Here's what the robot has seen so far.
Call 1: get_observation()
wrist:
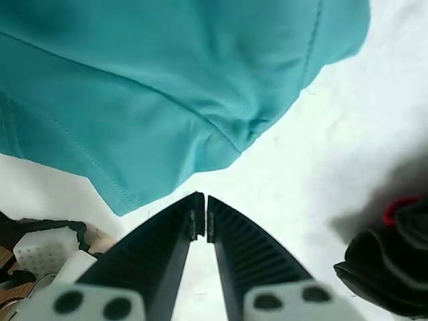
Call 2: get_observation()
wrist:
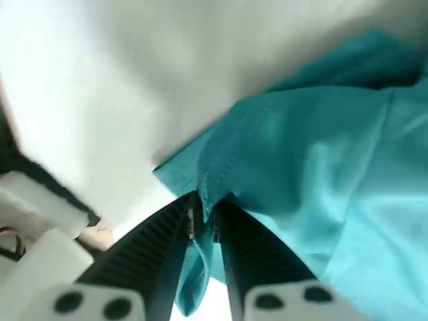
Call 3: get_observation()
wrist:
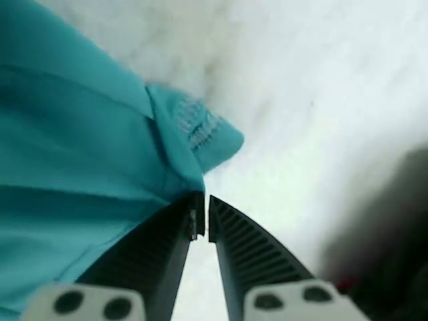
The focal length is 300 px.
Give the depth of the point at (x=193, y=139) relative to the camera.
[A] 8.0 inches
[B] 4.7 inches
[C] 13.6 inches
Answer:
B
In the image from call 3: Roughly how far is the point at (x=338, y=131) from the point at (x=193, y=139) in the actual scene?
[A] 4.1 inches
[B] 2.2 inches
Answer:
B
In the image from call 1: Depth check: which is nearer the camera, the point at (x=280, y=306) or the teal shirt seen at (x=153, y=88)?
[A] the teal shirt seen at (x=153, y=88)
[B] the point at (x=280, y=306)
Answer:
B
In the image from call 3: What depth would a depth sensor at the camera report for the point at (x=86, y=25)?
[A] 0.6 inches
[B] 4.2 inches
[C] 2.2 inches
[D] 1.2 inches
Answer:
B
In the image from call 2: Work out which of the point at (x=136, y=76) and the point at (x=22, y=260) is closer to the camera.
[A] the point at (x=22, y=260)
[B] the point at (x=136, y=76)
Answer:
B
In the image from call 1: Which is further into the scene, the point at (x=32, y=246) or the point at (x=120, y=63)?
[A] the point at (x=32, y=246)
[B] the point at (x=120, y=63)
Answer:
A
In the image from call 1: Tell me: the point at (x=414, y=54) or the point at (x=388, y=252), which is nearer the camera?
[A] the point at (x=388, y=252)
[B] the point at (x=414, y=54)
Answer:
B
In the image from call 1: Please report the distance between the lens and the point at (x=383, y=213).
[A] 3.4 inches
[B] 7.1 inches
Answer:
B
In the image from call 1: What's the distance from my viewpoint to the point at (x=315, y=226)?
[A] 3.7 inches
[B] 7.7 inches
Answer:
B
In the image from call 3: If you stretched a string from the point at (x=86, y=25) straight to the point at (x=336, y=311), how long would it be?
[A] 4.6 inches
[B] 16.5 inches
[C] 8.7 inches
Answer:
A
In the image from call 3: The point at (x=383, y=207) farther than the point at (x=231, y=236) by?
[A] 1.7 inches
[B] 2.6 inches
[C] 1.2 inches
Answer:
C
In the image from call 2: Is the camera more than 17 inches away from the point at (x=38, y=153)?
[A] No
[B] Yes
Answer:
A
